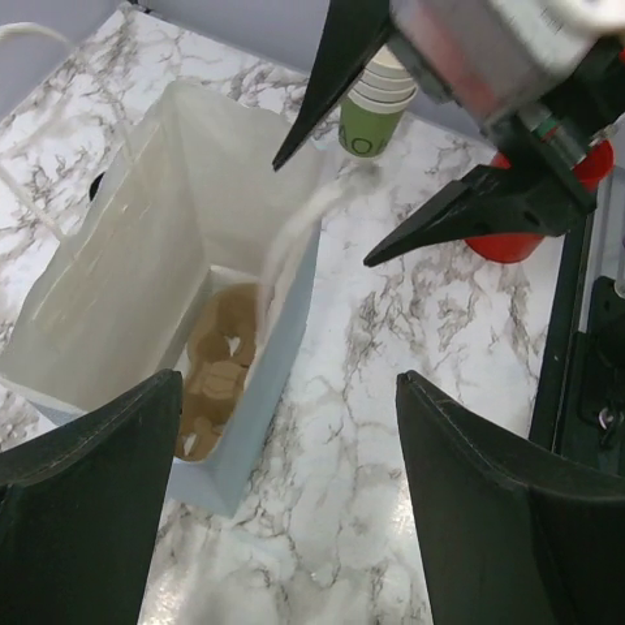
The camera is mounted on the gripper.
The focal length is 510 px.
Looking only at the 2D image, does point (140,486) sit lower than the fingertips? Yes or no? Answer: Yes.
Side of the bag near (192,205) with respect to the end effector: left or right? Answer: left
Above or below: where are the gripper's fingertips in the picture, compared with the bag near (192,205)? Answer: Below.
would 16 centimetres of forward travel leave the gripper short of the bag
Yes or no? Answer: Yes.
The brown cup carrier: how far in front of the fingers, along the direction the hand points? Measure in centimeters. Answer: 18
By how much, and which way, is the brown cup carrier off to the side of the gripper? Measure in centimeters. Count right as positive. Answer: -8
